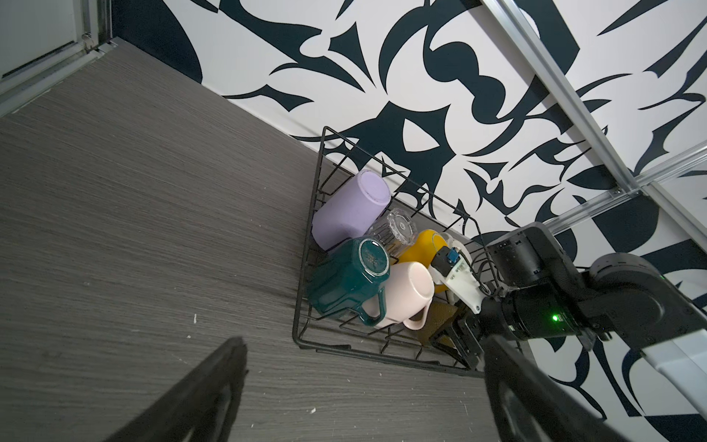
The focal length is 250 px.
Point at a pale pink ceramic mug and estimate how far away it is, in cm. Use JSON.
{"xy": [408, 286], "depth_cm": 33.9}
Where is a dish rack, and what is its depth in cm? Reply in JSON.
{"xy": [342, 336], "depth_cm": 38.0}
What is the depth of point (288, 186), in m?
0.47
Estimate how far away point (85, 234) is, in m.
0.26
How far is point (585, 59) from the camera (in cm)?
48.1
